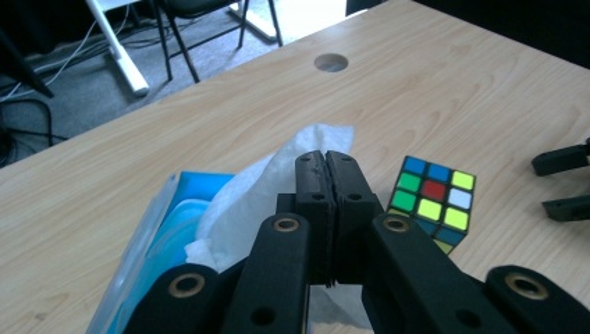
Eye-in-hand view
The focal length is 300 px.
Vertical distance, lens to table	9.9 in
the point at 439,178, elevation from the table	2.2 in
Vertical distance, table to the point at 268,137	0.0 in
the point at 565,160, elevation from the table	1.0 in
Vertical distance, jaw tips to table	6.2 in
